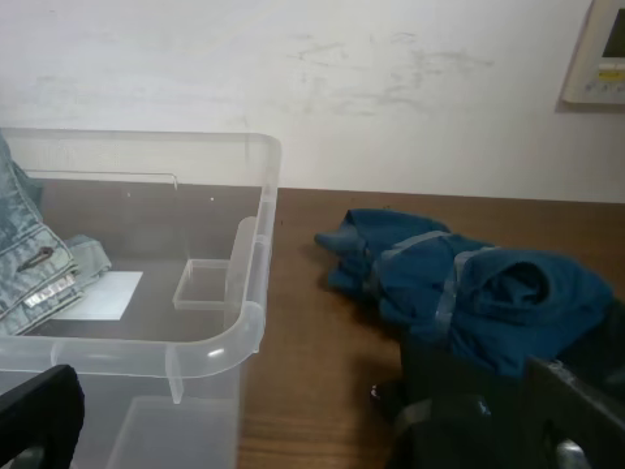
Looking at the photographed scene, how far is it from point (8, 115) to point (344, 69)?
0.478 m

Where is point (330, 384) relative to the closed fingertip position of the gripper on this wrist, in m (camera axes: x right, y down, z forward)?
(0.020, 0.077, 0.220)

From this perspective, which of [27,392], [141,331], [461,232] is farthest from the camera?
[461,232]

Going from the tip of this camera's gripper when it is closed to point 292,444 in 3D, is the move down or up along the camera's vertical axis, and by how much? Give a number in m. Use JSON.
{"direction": "down", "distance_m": 0.100}

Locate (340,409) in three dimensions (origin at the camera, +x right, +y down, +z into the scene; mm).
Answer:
(19, 122, 296)

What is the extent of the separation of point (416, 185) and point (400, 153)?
2.26 inches

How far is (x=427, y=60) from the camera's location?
0.551 metres

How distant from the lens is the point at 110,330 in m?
0.340

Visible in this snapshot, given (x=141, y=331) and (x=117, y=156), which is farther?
(x=117, y=156)

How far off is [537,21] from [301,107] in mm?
306

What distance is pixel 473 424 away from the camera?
22.0cm

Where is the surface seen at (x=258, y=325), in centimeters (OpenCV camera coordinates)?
(-2.2, 3.7, 17.0)

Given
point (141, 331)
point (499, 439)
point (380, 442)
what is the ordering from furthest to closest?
point (141, 331) > point (380, 442) > point (499, 439)

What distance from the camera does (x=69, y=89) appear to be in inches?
21.83

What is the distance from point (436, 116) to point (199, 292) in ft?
1.311

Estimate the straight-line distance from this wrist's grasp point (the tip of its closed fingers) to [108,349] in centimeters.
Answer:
9.7

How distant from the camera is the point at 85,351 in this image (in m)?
0.158

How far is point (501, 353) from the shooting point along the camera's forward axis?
287 millimetres

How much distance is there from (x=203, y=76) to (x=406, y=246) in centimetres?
36.2

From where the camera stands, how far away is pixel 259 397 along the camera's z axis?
29.9 centimetres

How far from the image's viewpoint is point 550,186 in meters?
0.641

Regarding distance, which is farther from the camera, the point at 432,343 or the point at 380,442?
the point at 432,343

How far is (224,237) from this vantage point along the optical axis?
16.60 inches

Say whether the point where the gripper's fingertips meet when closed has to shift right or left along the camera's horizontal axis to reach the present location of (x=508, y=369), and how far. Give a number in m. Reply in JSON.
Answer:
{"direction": "right", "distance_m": 0.132}

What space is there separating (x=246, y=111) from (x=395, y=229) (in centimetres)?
28.7

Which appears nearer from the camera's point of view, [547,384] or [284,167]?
[547,384]

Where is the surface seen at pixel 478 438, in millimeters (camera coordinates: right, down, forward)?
(82, 101, 214)
